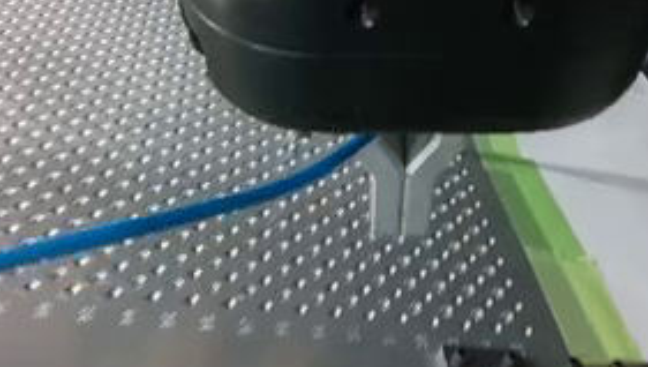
(1) Depth reading at the surface at (x=268, y=137), in cm? Digits only.
Solution: 52.4
(2) Depth reading at the surface at (x=579, y=342), in cm? Digits only.
Solution: 42.2
(3) Give an estimate of the distance between the surface at (x=579, y=342) and the surface at (x=268, y=137). [cm] Digits only.
Solution: 25.8
